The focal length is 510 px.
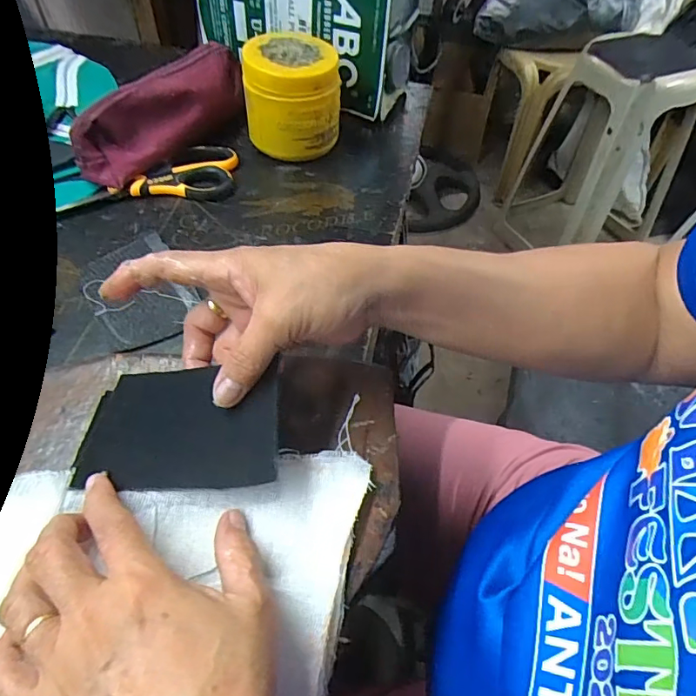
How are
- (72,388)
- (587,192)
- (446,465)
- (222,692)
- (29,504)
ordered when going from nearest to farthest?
(222,692)
(29,504)
(72,388)
(446,465)
(587,192)

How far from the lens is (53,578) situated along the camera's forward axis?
214mm

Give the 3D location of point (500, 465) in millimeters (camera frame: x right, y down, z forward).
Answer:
(133, 102, 440)

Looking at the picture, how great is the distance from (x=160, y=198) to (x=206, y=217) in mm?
54

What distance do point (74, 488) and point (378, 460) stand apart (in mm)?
170

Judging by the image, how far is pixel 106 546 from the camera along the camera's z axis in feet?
0.76

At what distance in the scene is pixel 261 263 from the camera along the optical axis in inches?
10.77

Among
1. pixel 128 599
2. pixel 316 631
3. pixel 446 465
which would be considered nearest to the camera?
pixel 128 599

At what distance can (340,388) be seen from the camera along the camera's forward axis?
0.34m

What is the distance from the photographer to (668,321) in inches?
11.92

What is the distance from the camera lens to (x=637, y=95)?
109.2 centimetres

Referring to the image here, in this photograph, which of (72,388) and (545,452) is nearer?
(72,388)

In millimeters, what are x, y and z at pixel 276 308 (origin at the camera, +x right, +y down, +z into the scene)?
(-37, -20, 261)

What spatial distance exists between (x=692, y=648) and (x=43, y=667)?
0.783ft

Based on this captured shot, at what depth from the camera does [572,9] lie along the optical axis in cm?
130.3

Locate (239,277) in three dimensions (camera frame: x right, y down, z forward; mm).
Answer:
(-59, -38, 276)

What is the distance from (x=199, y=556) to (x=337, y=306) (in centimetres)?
14.8

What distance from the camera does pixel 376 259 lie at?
275mm

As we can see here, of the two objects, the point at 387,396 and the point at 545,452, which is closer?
the point at 387,396

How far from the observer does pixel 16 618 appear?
0.21 m

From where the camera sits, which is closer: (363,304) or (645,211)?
(363,304)

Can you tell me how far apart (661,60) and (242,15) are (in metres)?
1.08

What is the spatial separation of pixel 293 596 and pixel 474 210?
5.344 ft
